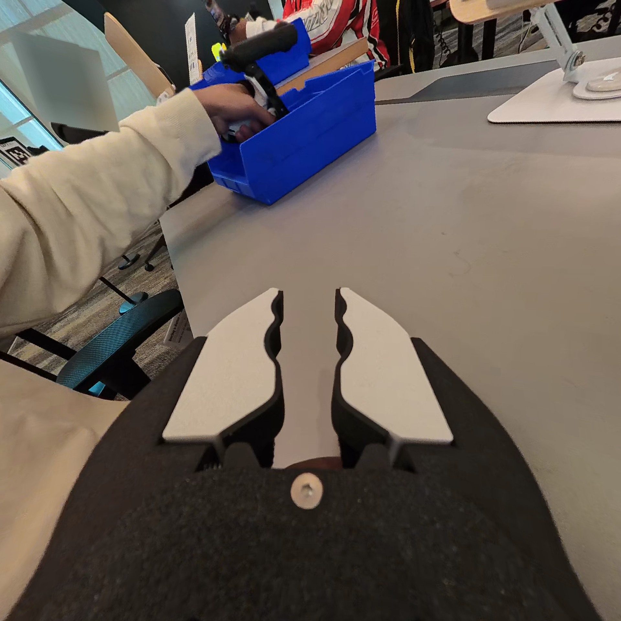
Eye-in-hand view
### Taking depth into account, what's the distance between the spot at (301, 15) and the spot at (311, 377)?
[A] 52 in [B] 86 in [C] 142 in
A

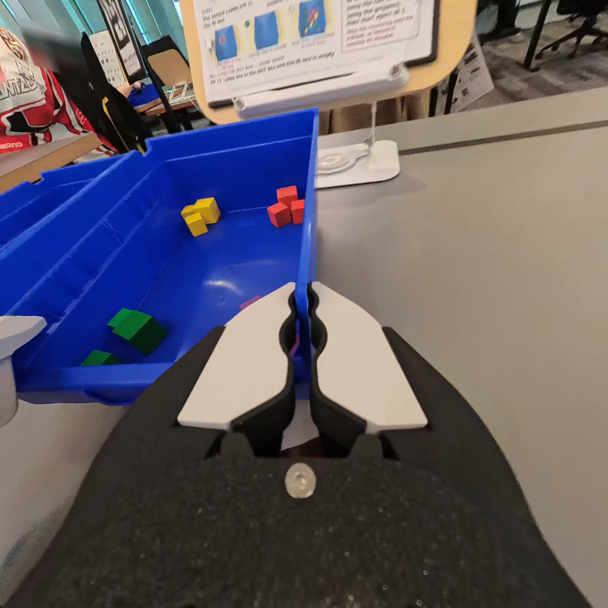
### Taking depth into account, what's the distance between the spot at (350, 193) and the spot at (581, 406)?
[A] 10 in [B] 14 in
B

